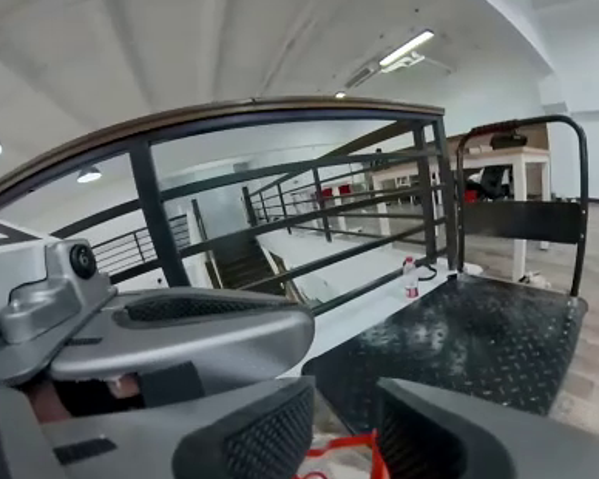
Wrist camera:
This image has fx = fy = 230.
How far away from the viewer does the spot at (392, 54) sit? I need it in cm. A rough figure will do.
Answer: I'd estimate 331 centimeters.
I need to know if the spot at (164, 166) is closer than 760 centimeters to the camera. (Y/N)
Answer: Y
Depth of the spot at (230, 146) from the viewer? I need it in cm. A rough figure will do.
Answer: Roughly 613 centimeters from the viewpoint.
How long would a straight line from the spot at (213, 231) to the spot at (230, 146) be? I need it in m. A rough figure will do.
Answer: Somewhere around 2.38 meters.
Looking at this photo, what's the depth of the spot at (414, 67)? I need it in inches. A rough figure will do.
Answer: Looks like 171 inches.
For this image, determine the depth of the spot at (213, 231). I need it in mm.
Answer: 6704 millimeters.
